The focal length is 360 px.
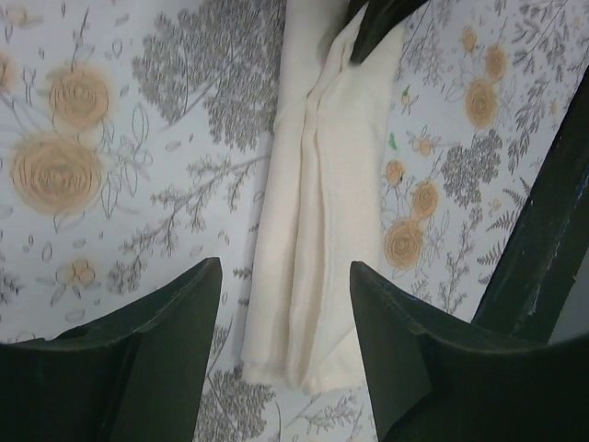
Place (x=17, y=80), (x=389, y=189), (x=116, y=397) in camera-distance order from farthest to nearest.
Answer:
(x=389, y=189), (x=17, y=80), (x=116, y=397)

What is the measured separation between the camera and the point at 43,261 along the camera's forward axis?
18.2cm

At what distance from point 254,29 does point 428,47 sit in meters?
0.148

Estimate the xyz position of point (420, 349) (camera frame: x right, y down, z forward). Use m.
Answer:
(0.026, 0.025, 0.071)

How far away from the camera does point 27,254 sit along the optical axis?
0.179 meters

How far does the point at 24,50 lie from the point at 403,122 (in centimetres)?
24.2

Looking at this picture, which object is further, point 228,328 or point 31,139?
point 228,328

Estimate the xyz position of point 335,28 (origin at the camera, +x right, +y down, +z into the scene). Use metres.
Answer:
(0.031, -0.128, 0.234)

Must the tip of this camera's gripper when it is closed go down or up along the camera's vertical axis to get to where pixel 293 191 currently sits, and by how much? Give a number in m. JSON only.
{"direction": "up", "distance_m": 0.038}

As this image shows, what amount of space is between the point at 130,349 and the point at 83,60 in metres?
0.176

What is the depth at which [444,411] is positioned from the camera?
0.205ft

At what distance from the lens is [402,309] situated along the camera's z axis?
3.61 inches

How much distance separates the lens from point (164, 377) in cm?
8.4

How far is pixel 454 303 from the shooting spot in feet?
1.045

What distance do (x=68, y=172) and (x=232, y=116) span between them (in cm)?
9.5

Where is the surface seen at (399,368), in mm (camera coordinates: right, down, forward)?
(26, 34, 84)

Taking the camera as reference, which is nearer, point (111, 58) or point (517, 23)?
point (111, 58)

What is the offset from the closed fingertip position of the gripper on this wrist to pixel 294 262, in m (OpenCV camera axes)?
(0.006, 0.006, 0.079)

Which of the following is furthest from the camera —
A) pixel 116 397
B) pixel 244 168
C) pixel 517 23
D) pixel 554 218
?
pixel 554 218

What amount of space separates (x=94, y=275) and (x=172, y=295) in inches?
4.58

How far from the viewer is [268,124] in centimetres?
23.0

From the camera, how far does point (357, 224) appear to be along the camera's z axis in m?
0.237

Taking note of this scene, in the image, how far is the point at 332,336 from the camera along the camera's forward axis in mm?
232

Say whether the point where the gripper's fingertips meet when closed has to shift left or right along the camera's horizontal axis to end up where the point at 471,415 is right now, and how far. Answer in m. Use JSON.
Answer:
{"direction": "right", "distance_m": 0.031}

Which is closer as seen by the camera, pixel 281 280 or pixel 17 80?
pixel 17 80

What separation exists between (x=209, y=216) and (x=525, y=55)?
0.335m

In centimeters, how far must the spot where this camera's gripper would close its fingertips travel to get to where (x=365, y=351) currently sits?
4.8
